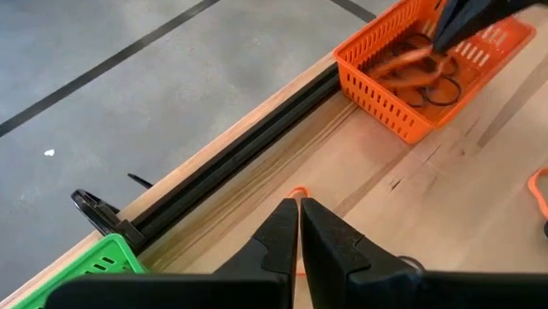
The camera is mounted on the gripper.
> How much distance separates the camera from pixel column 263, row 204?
10.6 in
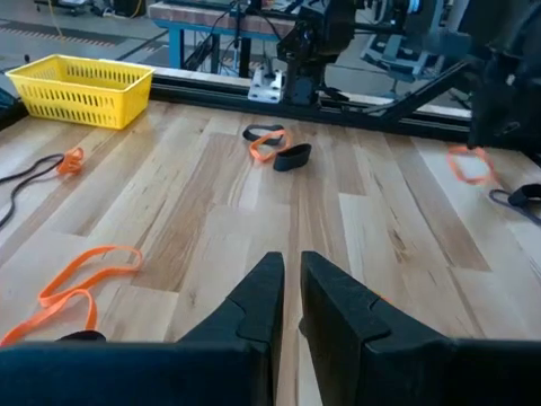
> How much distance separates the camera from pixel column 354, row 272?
12.1 in
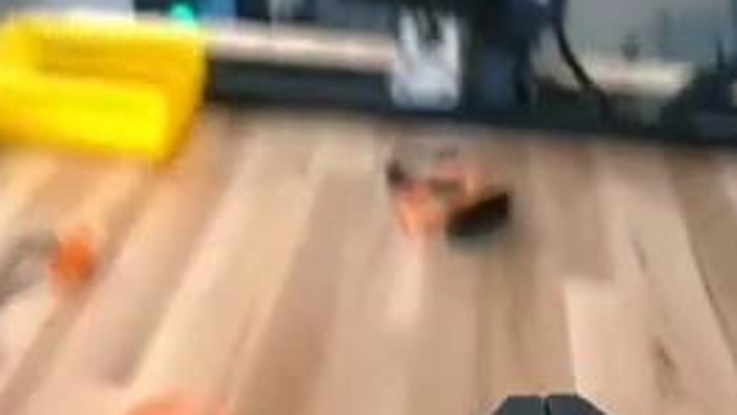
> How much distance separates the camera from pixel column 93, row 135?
26.1 in
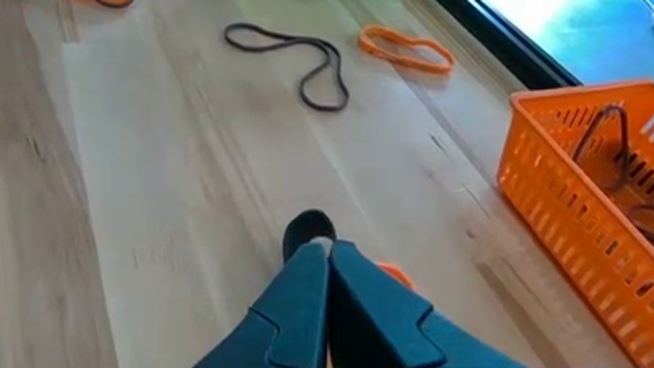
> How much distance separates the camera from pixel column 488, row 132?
14.1 in
